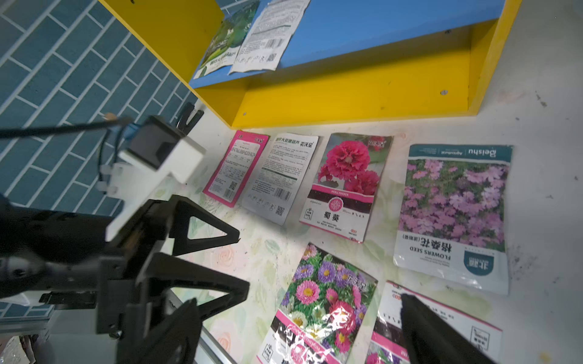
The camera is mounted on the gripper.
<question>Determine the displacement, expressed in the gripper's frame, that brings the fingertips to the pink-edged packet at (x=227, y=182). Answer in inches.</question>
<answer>Left by 6.2 in, down by 4.4 in and forward by 14.4 in.</answer>
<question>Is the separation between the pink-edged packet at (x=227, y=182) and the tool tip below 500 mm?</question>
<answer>Yes.</answer>
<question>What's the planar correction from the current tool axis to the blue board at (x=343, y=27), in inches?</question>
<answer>Right by 2.5 in and up by 5.8 in.</answer>
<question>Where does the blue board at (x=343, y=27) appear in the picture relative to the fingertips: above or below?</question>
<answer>Above.</answer>
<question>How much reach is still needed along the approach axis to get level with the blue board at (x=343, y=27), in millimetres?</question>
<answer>275 mm.</answer>
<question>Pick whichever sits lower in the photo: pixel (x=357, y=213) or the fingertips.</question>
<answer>The fingertips.</answer>
